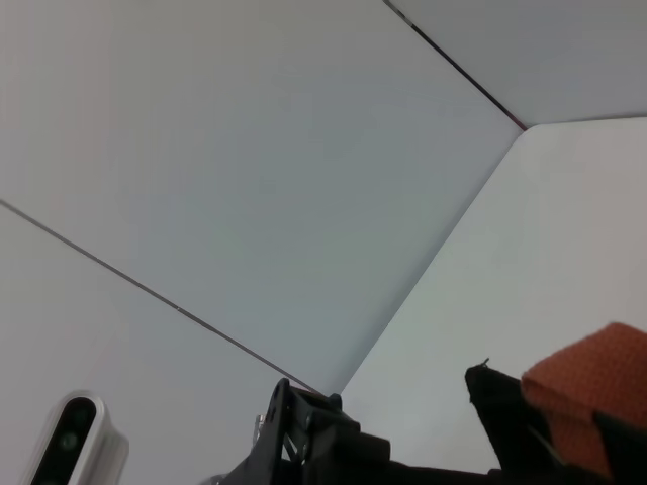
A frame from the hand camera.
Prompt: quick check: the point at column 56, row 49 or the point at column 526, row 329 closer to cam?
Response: The point at column 526, row 329

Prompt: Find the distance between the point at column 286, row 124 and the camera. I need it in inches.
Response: 27.1 inches

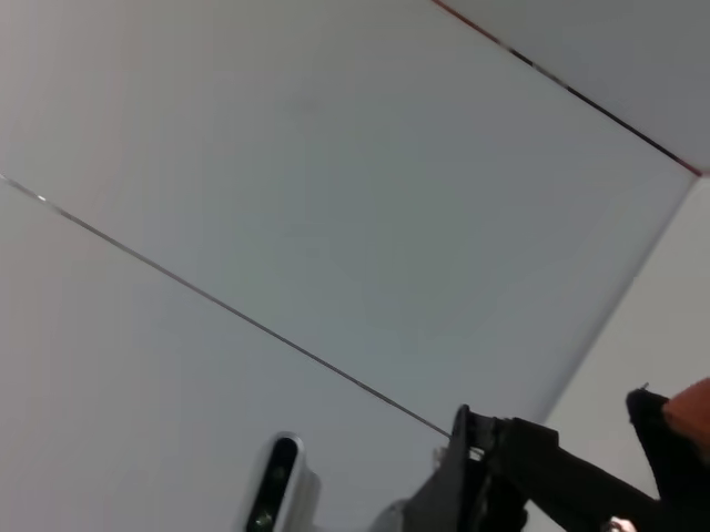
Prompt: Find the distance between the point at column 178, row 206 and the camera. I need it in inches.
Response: 29.2 inches

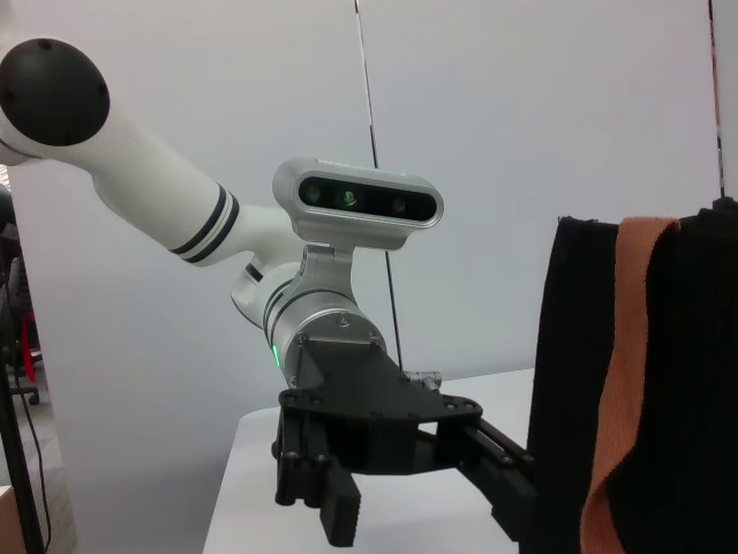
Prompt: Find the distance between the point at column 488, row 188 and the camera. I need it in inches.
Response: 32.7 inches

